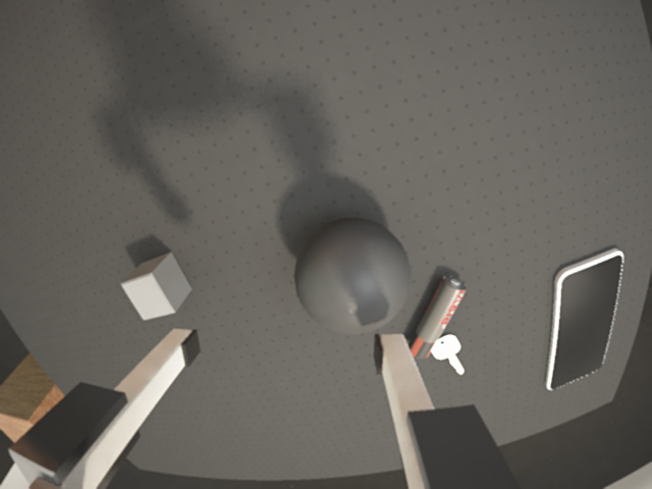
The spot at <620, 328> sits 238 millimeters from the camera.
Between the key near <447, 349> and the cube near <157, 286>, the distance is 225 millimeters.
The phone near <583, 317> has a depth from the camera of 224 millimeters.
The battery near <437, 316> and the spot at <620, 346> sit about 249 millimeters from each other.
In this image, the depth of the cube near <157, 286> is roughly 206 millimeters.
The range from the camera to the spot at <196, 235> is 225 millimeters.
